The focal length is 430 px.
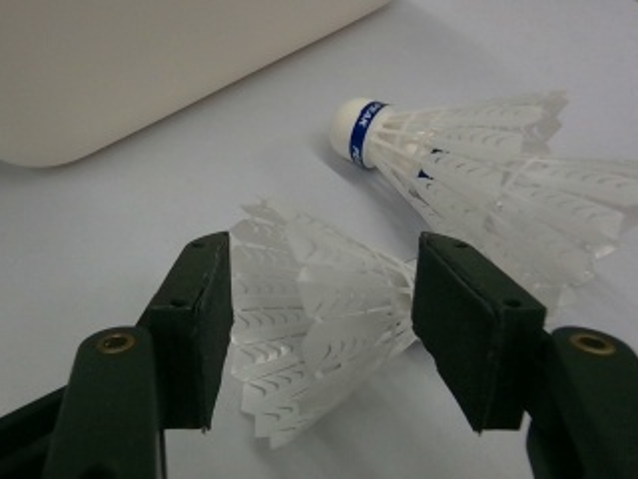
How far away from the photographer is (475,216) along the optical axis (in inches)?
5.36

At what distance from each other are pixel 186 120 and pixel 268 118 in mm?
37

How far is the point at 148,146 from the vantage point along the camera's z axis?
0.18m

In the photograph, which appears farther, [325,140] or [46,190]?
[325,140]

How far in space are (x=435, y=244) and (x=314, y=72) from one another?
0.509ft

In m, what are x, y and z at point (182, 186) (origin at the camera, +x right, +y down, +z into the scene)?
(-0.056, -0.022, 0.173)

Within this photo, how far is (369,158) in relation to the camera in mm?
171

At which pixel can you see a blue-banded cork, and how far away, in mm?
[359, 132], 169 mm

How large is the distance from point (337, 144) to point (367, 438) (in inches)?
4.31

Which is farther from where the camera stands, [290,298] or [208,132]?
[208,132]

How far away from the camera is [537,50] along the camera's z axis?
0.25m

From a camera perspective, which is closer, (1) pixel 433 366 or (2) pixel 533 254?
(2) pixel 533 254

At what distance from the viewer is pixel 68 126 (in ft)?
0.50

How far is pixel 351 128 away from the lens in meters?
0.17

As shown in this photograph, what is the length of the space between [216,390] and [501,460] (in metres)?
0.10

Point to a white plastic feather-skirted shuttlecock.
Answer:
[318,322]

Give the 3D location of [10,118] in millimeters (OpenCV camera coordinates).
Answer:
(-105, -41, 140)

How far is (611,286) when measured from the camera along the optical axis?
0.17 metres

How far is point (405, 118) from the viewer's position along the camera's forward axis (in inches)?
6.41
